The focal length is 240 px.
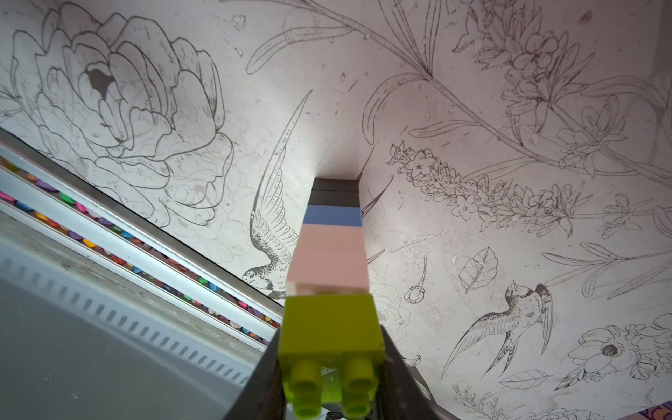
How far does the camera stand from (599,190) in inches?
6.94

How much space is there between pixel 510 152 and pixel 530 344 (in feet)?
0.726

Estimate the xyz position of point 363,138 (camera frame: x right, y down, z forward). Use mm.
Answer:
(22, -42, 159)

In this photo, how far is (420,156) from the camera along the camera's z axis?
0.165 meters

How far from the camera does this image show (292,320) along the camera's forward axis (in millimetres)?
68

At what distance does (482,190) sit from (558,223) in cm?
7.5

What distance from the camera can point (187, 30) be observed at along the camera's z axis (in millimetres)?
133

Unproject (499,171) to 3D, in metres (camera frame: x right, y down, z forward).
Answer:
(0.122, -0.023, 0.170)

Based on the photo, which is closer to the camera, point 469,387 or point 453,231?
point 453,231

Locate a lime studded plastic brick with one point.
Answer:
(331, 327)

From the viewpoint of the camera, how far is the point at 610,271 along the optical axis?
21.1cm

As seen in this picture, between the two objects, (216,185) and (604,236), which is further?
(604,236)

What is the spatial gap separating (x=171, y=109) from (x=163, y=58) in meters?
0.026

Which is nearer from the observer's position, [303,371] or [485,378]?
[303,371]

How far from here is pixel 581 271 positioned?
0.211m

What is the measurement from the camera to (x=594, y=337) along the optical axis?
0.253 metres

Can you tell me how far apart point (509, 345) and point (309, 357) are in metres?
0.302

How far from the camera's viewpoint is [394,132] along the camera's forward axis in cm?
15.8
